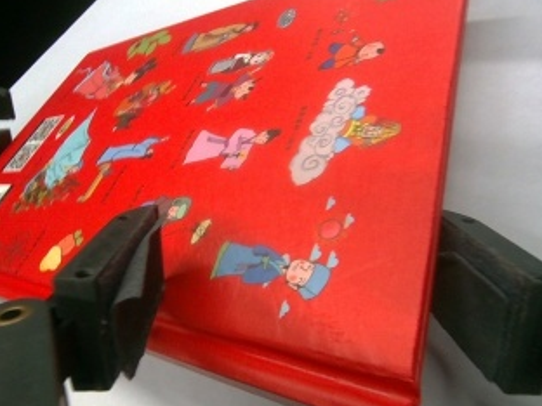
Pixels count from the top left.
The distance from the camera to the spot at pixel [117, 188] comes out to 165 mm.
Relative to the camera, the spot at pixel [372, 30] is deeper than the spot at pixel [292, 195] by 55 mm.
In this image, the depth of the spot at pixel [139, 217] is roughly 87 mm.
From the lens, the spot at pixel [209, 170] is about 138 mm away.
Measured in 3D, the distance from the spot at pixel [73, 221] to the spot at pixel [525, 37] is 202 mm.
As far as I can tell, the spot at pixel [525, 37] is 151 mm from the camera.
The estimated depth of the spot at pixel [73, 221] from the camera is 165 mm.
